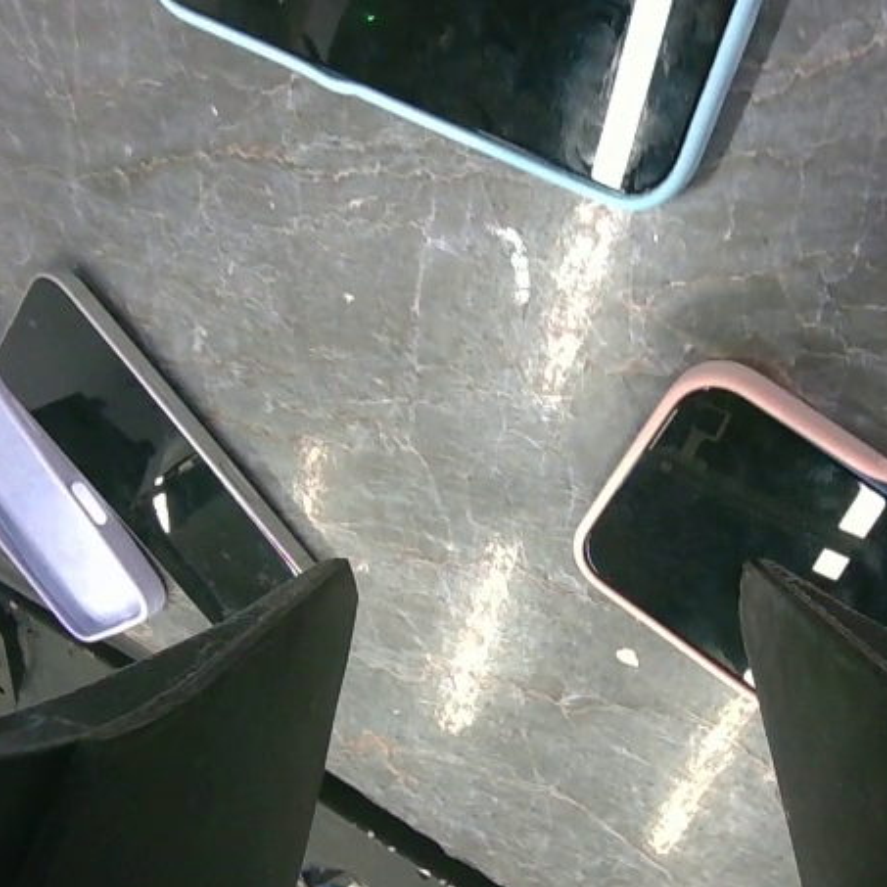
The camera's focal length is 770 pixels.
Along the gripper's axis, how far is the blue case seen at column 396, row 106 ahead of the jaws? Give it in m.
About 0.100 m, forward only.
In a straight line, how far is the lilac soft-rimmed phone case seen at column 83, row 562 from the fingertips? Give it in m.
Approximately 0.279 m.
how far sideways is the blue case seen at column 396, row 106 from the tool tip
Give it in m.
About 0.035 m to the left.
